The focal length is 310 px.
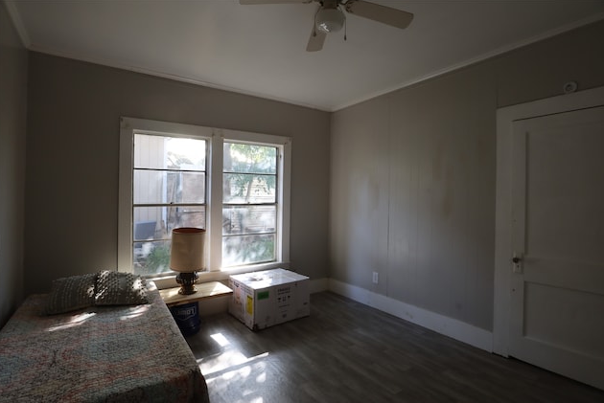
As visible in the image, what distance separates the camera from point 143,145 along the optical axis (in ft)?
10.5

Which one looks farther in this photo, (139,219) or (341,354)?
(139,219)

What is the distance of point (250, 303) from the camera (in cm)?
317

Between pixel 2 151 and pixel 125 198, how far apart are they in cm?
103

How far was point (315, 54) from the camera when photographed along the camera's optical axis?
2.75m

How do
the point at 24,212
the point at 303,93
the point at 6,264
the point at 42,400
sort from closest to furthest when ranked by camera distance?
the point at 42,400 < the point at 6,264 < the point at 24,212 < the point at 303,93

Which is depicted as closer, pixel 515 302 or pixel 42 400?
pixel 42 400

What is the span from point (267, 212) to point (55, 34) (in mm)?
2665

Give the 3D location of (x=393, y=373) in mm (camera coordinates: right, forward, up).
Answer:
(716, 2407, -1350)

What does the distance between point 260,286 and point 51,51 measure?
287cm

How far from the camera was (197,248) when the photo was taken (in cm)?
306

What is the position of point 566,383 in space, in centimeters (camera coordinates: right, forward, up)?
(195, 227, -134)

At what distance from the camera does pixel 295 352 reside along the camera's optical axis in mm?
2719

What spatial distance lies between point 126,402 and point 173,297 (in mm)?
1623

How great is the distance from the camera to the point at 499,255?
2.67 m

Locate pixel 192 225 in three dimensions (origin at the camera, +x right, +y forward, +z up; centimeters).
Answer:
(-124, 348, -27)

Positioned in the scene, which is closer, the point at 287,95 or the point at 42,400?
the point at 42,400

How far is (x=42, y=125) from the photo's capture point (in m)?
2.70

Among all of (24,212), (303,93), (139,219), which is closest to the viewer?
(24,212)

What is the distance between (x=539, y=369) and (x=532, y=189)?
1442mm

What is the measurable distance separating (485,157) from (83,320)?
3.49 meters

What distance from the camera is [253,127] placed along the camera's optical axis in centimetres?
383

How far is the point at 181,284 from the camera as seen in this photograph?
3078mm
